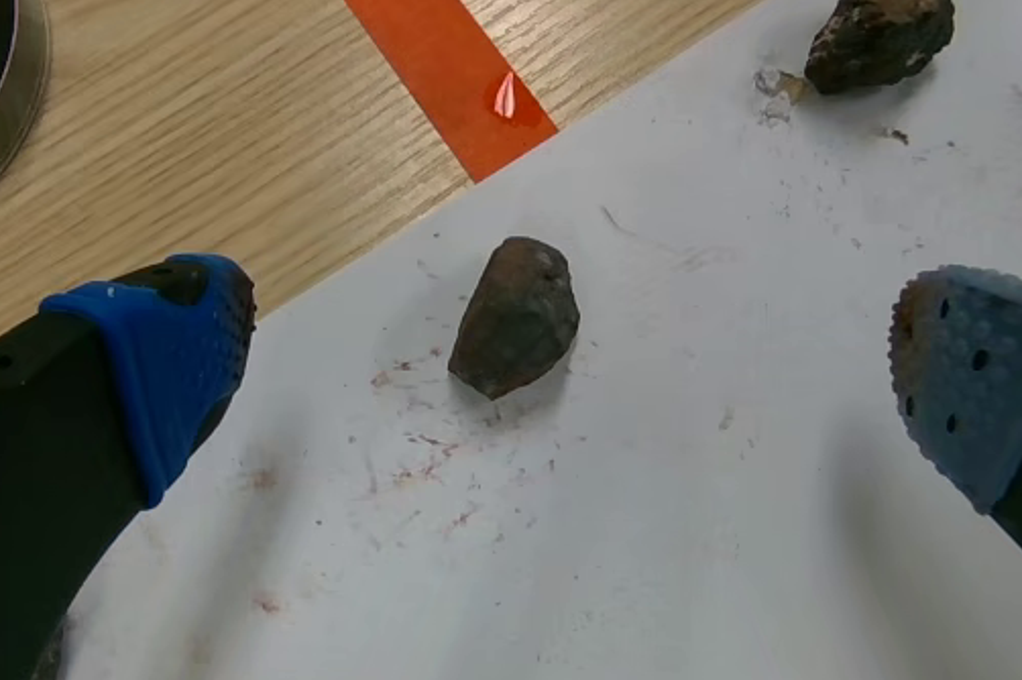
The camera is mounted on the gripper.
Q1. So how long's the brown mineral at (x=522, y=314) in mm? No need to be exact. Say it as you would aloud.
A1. twenty-seven millimetres

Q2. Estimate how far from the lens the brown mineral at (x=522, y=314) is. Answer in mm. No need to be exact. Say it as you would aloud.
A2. one hundred twenty-seven millimetres

